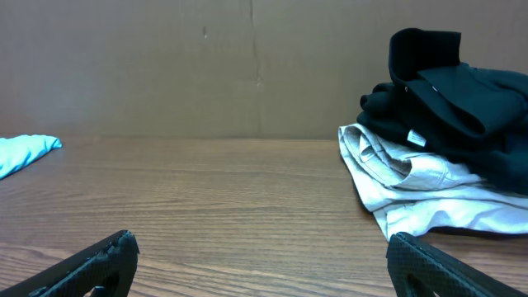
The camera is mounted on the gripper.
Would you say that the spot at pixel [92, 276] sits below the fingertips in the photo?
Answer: yes
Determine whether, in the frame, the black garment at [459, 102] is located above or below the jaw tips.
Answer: above
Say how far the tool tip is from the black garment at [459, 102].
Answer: about 12.6 inches
